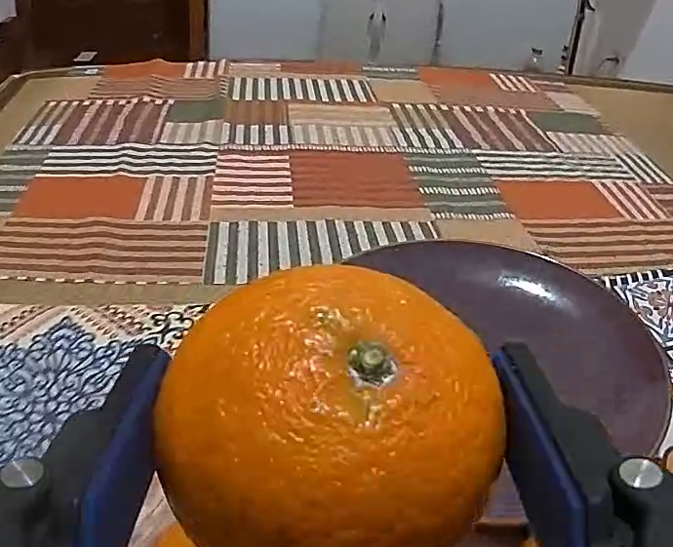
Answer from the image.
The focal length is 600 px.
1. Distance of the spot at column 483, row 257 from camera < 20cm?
Nope.
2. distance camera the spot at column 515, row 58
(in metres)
2.165m.
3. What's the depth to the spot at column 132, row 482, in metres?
0.089m.
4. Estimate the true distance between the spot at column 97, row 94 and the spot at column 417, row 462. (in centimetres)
116.5cm.
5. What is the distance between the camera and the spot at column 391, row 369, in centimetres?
9.2cm.
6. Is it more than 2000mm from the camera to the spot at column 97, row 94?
Nope.
